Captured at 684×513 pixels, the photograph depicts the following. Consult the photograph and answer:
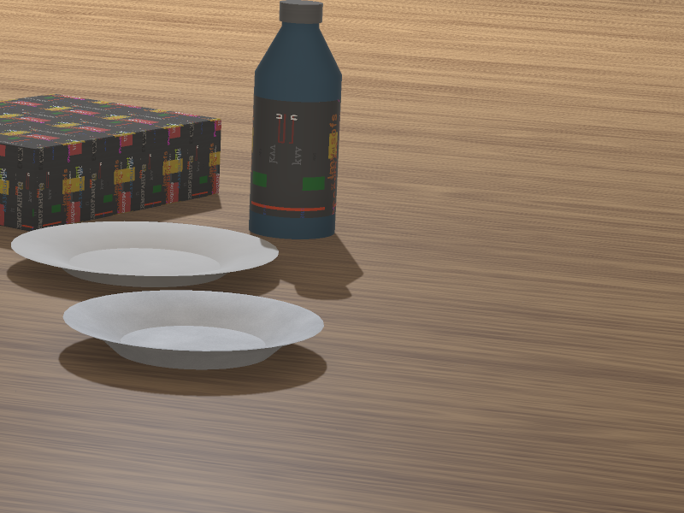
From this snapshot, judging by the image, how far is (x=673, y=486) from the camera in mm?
1137

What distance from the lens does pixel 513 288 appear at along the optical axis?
1.546m

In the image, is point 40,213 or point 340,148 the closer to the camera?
point 40,213

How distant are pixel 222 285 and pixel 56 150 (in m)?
0.210

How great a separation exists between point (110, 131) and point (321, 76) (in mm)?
174

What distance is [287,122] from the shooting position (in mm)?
1653

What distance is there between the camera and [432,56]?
2723 millimetres

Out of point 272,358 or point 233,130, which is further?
point 233,130

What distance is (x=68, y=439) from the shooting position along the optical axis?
1.166 metres

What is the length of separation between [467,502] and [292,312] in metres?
0.308

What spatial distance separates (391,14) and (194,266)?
1.644 m

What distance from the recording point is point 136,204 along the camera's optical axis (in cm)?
174.2

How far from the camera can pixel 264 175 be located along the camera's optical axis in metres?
1.668

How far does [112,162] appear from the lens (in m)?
1.712

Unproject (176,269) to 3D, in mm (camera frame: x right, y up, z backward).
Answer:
(-105, -8, -1536)

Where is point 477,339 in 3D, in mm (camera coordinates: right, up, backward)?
(79, -49, -1405)

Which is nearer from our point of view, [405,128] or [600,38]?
[405,128]
